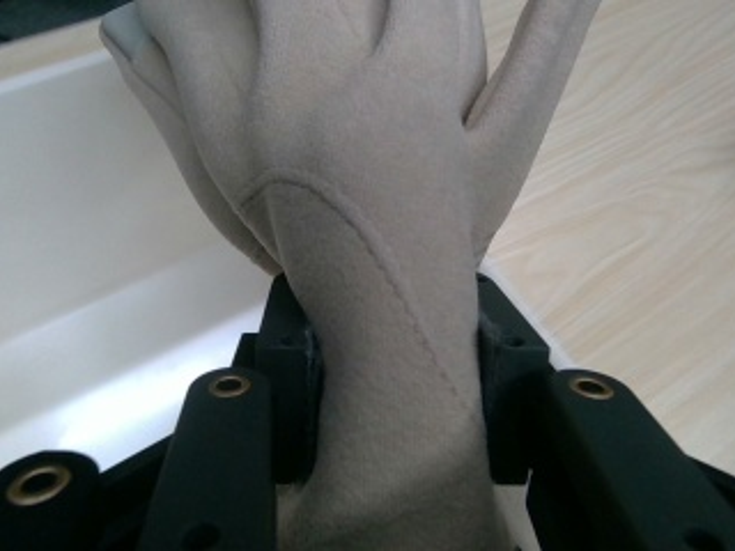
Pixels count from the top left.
Would you say point (690, 239) is behind point (76, 478), depth-wise, from the camera's view?
=> yep
Looking at this photo, what's the depth of the glove at (354, 196)? Report lengths in m.
=> approx. 0.084 m
Tell me if point (506, 471) is beyond 0.04 m from the camera.
=> yep
What distance separates point (304, 391) from the camera? Report lengths in m.
=> approx. 0.079 m
Which of point (465, 288) or point (598, 200) is the shorter distance from the camera?
=> point (465, 288)
For this image, determine the depth of point (387, 437). Report lengths in m.
=> approx. 0.078 m
In three-dimensional space, how far apart are the glove at (354, 196) and point (690, 239)? Report lengths in m.
=> approx. 0.360 m
